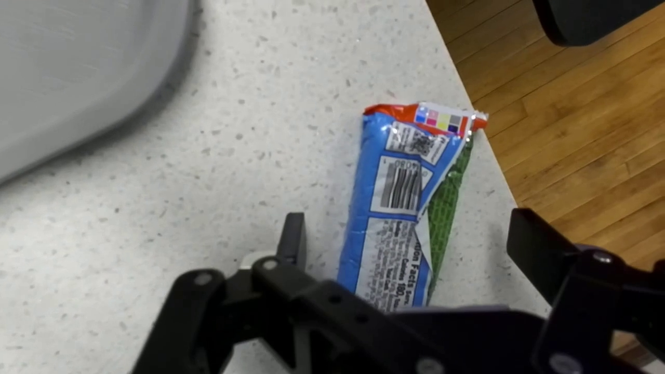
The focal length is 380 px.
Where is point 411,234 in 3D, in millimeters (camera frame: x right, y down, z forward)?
(32, 22, 160)

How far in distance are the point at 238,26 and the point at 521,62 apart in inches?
42.38

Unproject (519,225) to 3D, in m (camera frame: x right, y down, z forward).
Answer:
(0.073, 0.017, 0.151)

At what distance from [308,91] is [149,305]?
122 millimetres

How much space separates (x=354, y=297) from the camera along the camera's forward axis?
0.299 ft

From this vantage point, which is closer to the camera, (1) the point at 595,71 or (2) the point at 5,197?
(2) the point at 5,197

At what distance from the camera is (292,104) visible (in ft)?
0.516

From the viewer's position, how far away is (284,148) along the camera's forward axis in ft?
0.532

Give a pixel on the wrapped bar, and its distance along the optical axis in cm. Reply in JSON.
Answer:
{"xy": [398, 213], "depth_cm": 15.7}

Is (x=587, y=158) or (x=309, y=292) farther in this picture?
(x=587, y=158)

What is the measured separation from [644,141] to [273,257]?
1401 mm

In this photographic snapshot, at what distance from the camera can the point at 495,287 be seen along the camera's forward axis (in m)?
0.194

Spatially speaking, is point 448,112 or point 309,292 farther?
point 448,112

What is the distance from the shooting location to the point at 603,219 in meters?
1.200

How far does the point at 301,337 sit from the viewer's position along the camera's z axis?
3.83 inches

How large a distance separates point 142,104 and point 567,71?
3.932ft

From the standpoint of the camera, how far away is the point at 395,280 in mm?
165

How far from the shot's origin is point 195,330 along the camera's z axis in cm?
8.7

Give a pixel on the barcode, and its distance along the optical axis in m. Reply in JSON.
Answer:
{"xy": [401, 184], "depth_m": 0.153}
